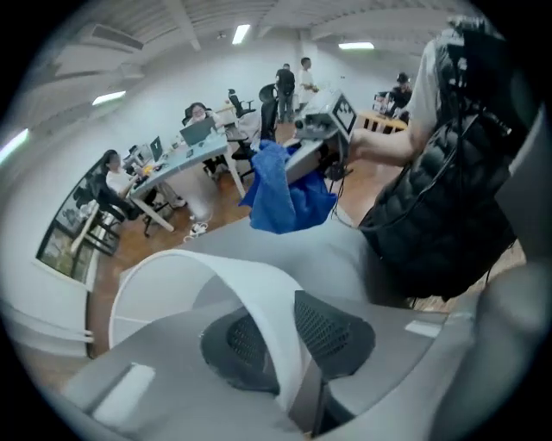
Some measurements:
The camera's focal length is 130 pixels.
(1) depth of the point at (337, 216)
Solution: 0.50m
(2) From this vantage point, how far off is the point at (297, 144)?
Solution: 0.21m
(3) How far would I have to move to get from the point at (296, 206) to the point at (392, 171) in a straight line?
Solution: 2.69m
